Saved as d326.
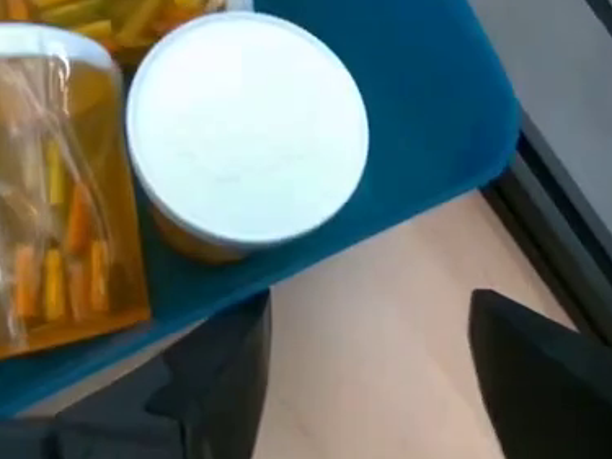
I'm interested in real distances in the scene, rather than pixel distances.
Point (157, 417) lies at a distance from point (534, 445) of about 5.8 centimeters.
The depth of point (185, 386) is 6.9 centimeters.
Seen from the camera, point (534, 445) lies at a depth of 8.1 centimeters.
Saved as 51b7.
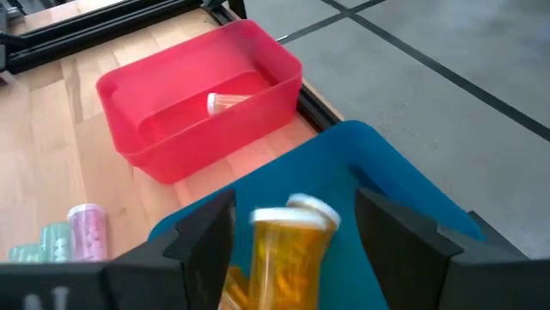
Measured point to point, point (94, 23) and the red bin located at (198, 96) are 27.6 centimeters apart.
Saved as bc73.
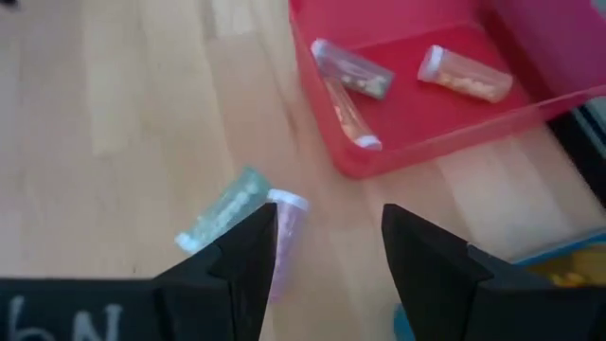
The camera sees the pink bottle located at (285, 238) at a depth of 18.4 centimeters.
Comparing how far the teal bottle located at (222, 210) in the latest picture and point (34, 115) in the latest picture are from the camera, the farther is point (34, 115) in the latest picture.
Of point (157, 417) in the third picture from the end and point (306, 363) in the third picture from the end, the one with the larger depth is point (306, 363) in the third picture from the end.
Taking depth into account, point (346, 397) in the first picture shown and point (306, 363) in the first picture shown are 1.7 centimeters apart.
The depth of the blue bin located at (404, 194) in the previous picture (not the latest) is 21.3 centimeters.
